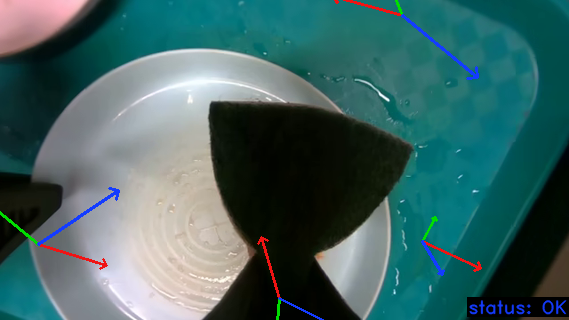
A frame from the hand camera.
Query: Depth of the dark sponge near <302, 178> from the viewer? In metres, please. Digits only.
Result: 0.07
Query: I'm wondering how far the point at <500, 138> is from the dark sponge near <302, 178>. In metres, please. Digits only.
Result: 0.14
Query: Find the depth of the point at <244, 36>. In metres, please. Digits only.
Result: 0.15
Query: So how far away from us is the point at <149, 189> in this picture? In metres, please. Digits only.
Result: 0.16
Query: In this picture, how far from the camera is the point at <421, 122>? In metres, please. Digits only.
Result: 0.16
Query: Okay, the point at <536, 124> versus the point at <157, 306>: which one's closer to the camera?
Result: point at <536, 124>
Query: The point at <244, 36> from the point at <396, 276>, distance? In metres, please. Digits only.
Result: 0.16
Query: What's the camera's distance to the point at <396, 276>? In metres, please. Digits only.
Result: 0.17
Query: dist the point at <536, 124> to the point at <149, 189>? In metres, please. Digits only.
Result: 0.21
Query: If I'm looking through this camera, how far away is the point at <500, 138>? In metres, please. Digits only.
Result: 0.16
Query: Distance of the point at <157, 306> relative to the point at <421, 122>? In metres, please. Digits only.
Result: 0.19
